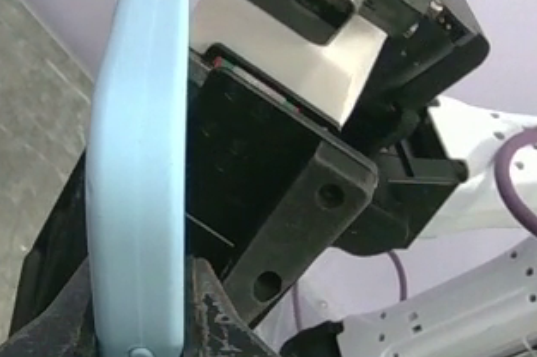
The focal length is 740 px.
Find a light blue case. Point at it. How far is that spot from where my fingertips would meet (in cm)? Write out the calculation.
Where the fingertips would meet: pixel (154, 268), depth ≈ 14.9 cm
Light blue case: pixel (139, 100), depth ≈ 9.2 cm
Forward = object depth − fingertip depth = 9.2 − 14.9 = -5.7 cm
Right of the fingertips ≈ 0.0 cm
Down from the fingertips ≈ -2.7 cm
Distance = √(forward² + right² + down²) = √((-5.7)² + 0.0² + (-2.7)²) = 6.3 cm
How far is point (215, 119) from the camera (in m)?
0.222
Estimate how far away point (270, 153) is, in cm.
22.4
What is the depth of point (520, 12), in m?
0.716
